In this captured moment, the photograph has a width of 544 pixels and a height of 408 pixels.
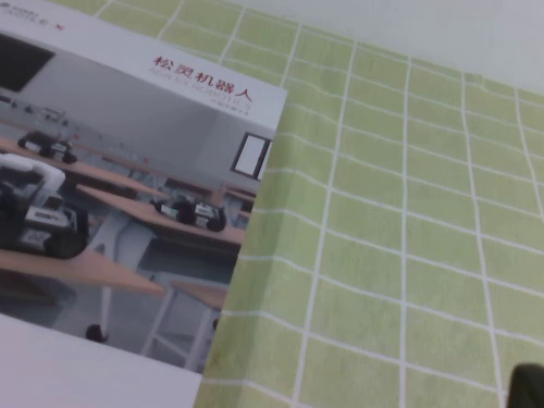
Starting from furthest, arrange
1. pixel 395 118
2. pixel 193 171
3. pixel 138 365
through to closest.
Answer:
pixel 395 118, pixel 193 171, pixel 138 365

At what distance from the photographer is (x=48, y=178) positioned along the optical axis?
324 mm

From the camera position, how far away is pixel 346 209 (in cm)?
40.2

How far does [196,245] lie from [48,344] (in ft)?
0.289

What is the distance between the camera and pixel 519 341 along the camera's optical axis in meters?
0.361

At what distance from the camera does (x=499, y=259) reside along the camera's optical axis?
1.343ft

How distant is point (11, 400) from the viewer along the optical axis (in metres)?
0.236

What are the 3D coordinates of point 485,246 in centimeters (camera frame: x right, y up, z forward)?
(13.5, -2.7, 41.5)

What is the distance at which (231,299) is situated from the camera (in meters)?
0.321

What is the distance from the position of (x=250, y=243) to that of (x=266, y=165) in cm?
7.2

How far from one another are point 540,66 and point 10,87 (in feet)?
1.427

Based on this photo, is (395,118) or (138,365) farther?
(395,118)

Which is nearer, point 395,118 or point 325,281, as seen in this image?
point 325,281

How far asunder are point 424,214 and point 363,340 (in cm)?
12.2

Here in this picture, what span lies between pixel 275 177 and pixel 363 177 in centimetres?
6.4

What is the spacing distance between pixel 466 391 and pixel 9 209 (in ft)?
0.766

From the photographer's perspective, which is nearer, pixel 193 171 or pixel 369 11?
pixel 193 171

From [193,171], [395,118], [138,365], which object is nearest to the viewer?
[138,365]

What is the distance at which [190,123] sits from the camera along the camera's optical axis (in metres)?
0.399

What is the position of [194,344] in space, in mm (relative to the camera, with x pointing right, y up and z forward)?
(-33, -59, 277)

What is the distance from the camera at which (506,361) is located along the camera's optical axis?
1.137ft

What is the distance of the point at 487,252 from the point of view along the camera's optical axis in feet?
1.348

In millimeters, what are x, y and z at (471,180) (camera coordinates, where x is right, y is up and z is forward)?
(141, 17, 466)
